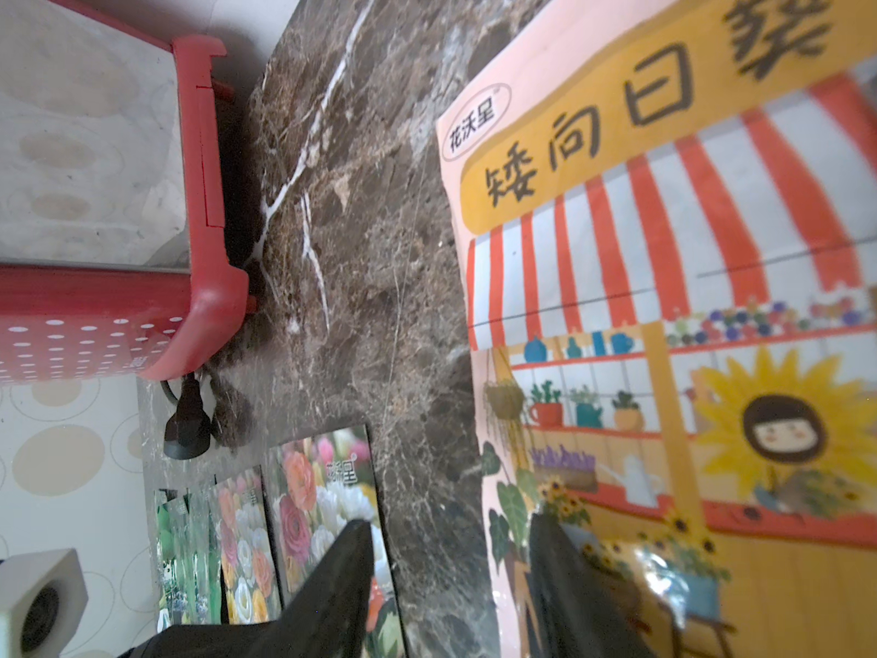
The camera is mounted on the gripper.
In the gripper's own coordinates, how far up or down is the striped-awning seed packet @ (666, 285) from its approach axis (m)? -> 0.062 m up
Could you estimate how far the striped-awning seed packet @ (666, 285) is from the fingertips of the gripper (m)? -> roughly 0.075 m
